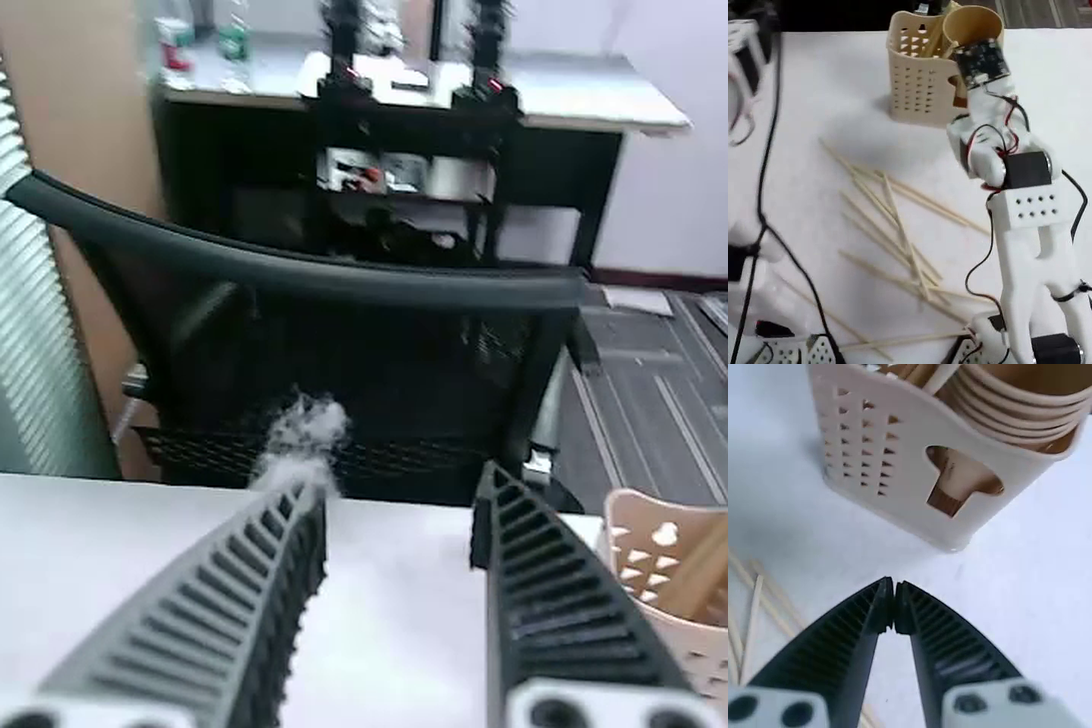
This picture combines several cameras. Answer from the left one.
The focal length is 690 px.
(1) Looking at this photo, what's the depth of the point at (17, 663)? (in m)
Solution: Roughly 0.418 m.
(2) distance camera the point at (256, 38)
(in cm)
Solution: Roughly 150.2 cm from the viewpoint.
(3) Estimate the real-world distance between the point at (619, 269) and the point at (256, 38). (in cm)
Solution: Roughly 126.8 cm in a straight line.
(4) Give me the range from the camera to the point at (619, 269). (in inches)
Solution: Somewhere near 84.1 in.
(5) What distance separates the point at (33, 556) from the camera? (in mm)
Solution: 480 mm, roughly.
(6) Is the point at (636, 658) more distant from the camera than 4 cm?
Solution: Yes
